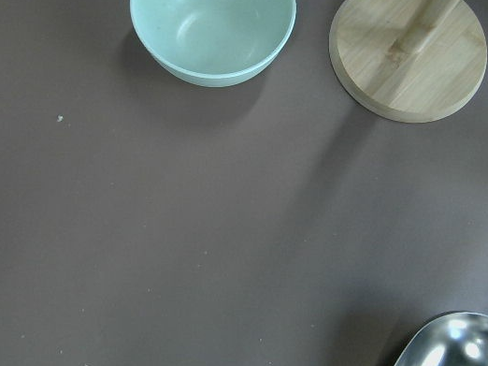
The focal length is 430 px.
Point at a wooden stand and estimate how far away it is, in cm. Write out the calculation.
Location: (409, 51)
Endpoints: (330, 56), (484, 42)
Size in pixels = √((484 − 330)² + (56 − 42)²) = 155 px
Actual size ≈ 14.8 cm
Distance from the camera = focal length × actual size ÷ size in pixels = 430 × 14.8 ÷ 155 = 41.1 cm
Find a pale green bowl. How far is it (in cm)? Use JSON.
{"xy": [214, 27], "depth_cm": 40.0}
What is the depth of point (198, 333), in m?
0.344
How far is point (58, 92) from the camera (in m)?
0.385
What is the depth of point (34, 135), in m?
0.374
